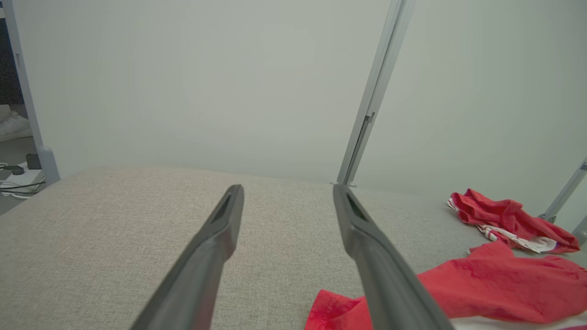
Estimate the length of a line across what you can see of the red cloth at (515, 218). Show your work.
Physical span ≈ 5.2 cm
Endpoints: (511, 232), (521, 204)
Span in the image = sqrt((521 - 511)^2 + (232 - 204)^2) = 30 px
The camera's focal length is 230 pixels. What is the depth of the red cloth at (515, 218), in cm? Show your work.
Distance from the camera = focal length * physical span / span in the image = 230 * 5.2 / 30 = 39.9 cm
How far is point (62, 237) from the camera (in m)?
0.243
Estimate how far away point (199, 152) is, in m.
0.680
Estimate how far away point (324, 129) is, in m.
0.699
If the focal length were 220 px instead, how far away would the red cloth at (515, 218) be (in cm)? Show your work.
Distance from the camera = focal length * physical span / span in the image = 220 * 5.2 / 30 = 38.1 cm
